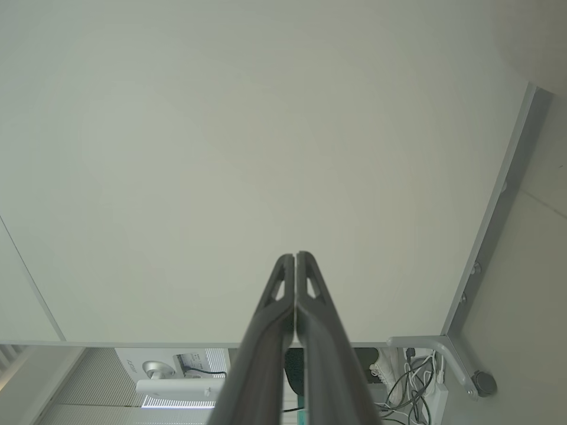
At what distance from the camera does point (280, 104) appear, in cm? 59.7 centimeters
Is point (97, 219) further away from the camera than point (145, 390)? No
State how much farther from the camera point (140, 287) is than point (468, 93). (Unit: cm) 20.9 centimeters
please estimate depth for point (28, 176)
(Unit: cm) 65.8 centimeters
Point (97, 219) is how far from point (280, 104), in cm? 51.0 centimeters
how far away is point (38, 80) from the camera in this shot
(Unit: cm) 57.7 centimeters
